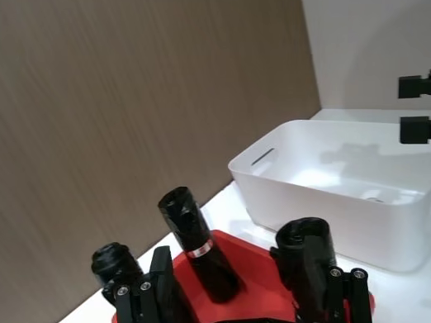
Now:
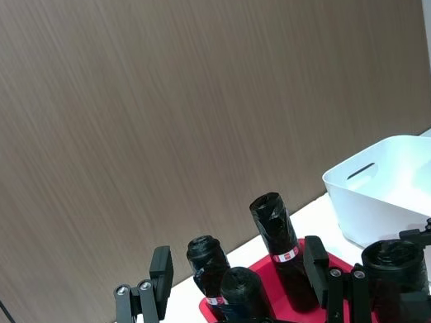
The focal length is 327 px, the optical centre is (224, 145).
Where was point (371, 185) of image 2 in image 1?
[274, 169]
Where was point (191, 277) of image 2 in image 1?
[99, 292]
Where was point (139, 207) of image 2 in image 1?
[27, 223]
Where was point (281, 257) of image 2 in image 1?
[196, 252]
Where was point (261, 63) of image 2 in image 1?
[157, 53]
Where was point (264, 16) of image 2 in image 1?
[157, 4]
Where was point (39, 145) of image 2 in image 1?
out of view
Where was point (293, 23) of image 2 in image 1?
[187, 12]
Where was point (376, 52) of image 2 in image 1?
[267, 43]
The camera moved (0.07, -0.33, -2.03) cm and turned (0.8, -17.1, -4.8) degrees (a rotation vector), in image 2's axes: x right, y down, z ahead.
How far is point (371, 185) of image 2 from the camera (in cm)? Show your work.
In image 1: (274, 169)
Lens distortion: small
Corrected for the turn = (274, 169) rotated by (-0.8, 17.1, 4.8) degrees = (379, 185)
Shift in x = 379 − 371 = 8 px, too small to triangulate
Depth ≈ 58.4 cm
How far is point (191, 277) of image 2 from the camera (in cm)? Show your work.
In image 1: (99, 292)
Lens distortion: small
Corrected for the turn = (99, 292) rotated by (-0.8, 17.1, 4.8) degrees = (191, 281)
Shift in y = 281 − 277 = 4 px, too small to triangulate
Depth ≈ 58.0 cm
